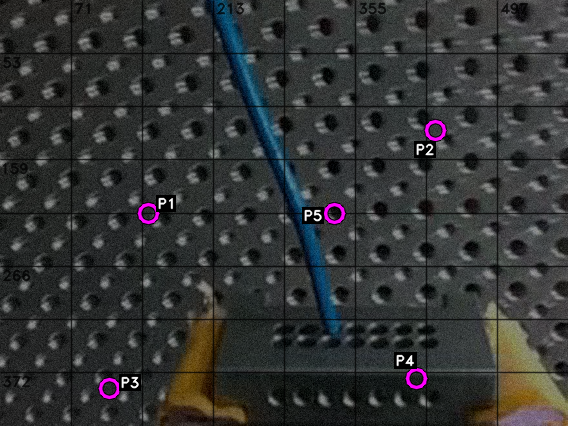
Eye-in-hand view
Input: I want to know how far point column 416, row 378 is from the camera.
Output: 10.7 cm.
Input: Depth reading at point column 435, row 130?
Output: 32.8 cm.
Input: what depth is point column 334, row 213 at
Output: 35.1 cm.
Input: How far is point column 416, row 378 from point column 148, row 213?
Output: 26.8 cm.
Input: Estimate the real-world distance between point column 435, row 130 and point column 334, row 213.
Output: 5.9 cm.
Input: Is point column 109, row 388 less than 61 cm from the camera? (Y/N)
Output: Y.
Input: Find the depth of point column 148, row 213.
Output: 36.2 cm.
